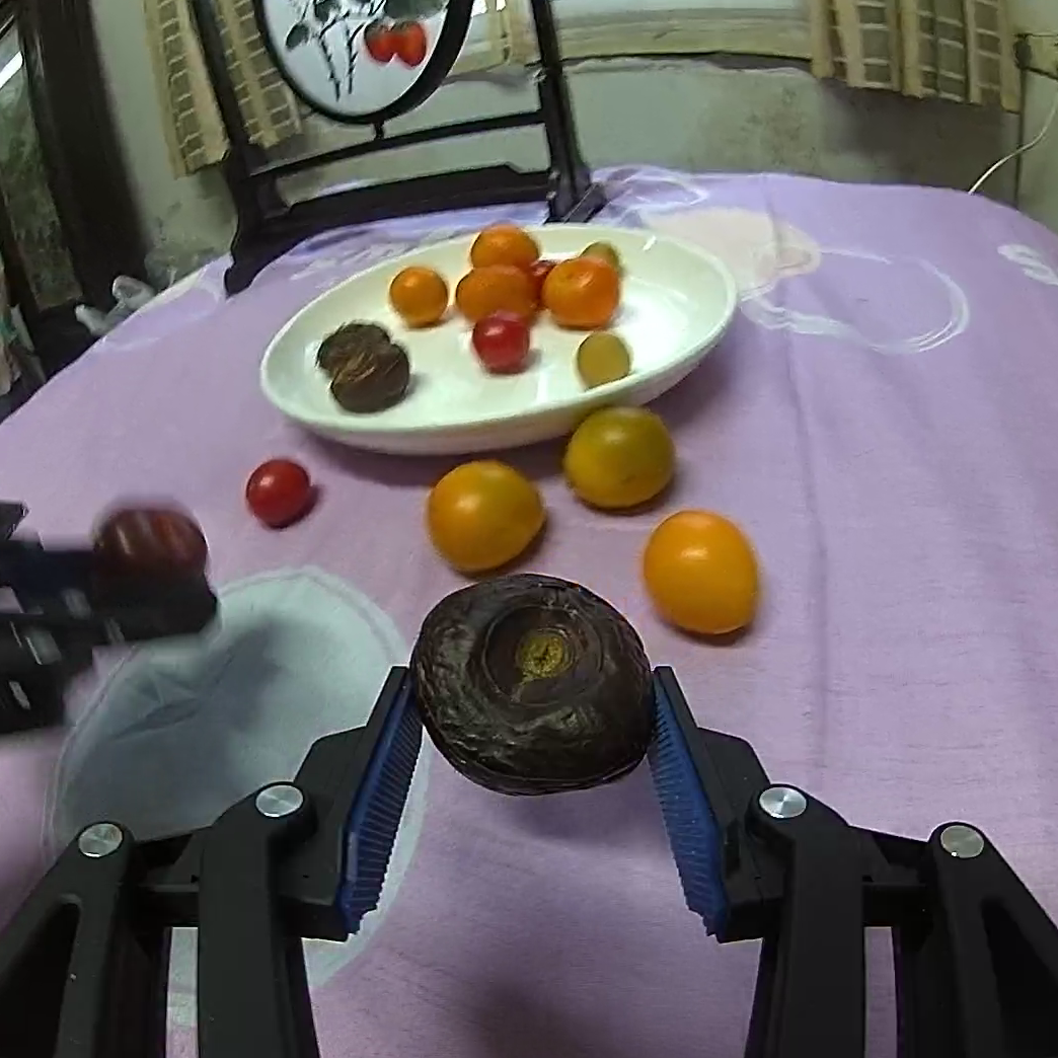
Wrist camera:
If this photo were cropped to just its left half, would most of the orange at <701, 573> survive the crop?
No.
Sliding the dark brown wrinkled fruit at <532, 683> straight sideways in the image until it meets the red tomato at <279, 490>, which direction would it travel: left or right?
Left.
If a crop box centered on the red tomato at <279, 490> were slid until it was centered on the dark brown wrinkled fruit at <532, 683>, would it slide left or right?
Right.
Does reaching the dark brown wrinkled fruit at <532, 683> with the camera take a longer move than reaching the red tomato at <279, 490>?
No.
